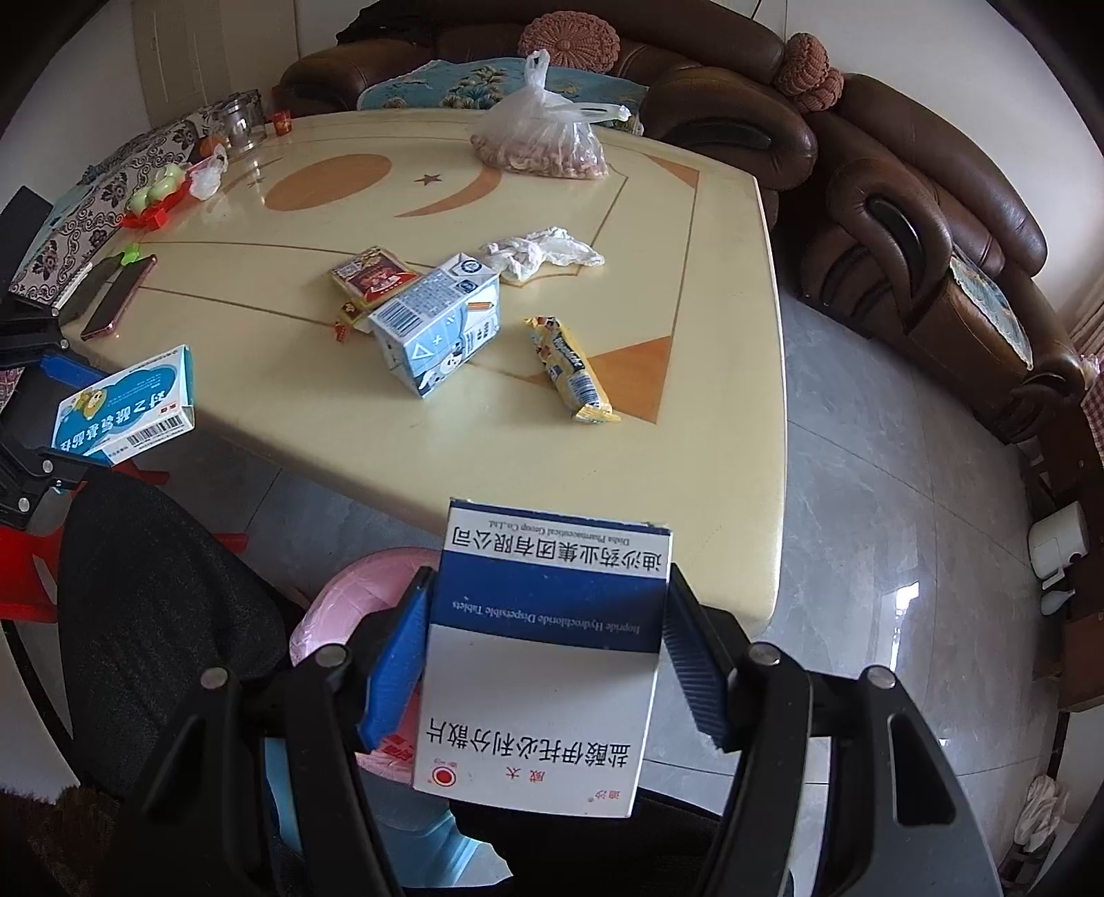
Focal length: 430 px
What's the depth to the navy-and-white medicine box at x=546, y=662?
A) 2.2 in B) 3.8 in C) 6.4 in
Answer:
B
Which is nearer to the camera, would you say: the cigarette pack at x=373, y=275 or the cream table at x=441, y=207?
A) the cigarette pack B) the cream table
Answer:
A
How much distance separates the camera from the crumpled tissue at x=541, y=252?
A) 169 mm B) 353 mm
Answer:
B
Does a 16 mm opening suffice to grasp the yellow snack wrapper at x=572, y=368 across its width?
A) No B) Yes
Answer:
A
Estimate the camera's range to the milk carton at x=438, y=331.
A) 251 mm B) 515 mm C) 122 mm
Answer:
A
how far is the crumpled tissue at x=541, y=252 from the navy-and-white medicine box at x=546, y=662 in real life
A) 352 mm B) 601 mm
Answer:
A
